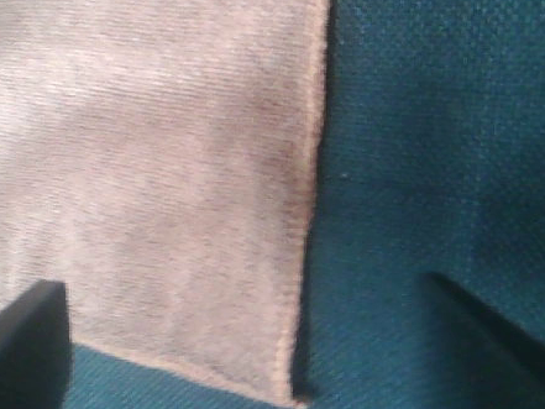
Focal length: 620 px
For this image, is the camera closer to the spot at x=459, y=361 or not, when compared with the spot at x=228, y=399? True or false?
true
How far away from the viewer does the spot at x=401, y=279 sit?
roughly 15.8 centimeters
depth from camera for the spot at x=136, y=357
roughly 19.9 centimeters
What is the depth value of the spot at x=124, y=103?
roughly 17.7 centimeters
distance camera the spot at x=172, y=331
roughly 19.1 centimeters
